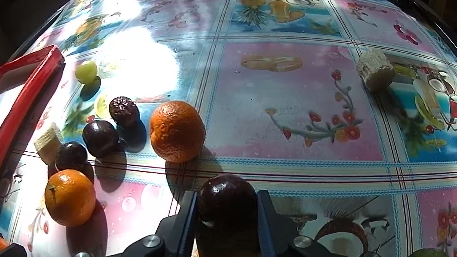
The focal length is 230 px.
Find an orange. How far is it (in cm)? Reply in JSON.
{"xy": [177, 133], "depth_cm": 12.4}
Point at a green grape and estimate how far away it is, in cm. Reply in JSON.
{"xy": [86, 70], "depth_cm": 20.0}
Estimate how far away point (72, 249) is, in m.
0.12
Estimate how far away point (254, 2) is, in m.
0.27
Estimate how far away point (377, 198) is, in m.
0.12
